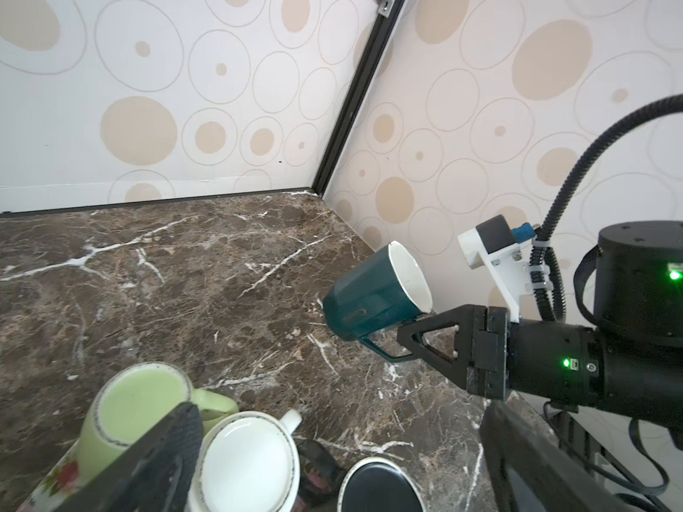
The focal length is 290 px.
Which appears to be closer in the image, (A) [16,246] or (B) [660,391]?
(B) [660,391]

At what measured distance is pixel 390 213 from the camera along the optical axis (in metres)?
0.708

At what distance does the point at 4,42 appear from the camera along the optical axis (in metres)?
0.306

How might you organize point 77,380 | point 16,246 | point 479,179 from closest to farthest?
point 77,380
point 16,246
point 479,179

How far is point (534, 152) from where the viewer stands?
0.501 metres

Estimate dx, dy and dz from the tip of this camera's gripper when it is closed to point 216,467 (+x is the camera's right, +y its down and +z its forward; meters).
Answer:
(-0.089, 0.092, 0.112)

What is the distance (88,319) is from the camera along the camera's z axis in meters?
0.319

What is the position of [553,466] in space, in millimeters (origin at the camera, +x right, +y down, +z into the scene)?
(48, 45, 65)

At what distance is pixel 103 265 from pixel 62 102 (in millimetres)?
202

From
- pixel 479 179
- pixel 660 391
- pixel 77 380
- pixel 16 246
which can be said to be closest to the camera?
pixel 660 391

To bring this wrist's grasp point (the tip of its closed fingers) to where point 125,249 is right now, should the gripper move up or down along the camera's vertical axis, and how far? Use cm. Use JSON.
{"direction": "up", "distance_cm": 5.9}

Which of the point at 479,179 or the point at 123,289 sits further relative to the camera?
the point at 479,179

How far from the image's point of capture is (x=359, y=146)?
2.377 feet

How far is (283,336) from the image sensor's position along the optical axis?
0.409m

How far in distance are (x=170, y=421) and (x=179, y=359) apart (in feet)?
0.960

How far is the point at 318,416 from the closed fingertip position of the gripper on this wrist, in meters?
0.290

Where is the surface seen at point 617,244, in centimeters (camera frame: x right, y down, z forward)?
(17.1, -0.7, 17.8)

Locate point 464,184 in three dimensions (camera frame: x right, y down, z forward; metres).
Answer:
(0.250, -0.136, 0.585)

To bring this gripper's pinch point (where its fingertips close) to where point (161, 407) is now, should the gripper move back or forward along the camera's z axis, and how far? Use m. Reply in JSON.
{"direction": "forward", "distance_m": 0.105}

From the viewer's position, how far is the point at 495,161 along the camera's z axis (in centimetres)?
54.2

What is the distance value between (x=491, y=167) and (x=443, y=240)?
167 millimetres

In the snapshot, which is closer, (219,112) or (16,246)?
(16,246)

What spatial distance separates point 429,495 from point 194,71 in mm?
639

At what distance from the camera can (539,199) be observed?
1.676 ft

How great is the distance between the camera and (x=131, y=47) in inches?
14.86

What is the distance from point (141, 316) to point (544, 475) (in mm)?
402

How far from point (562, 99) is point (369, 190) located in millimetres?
400
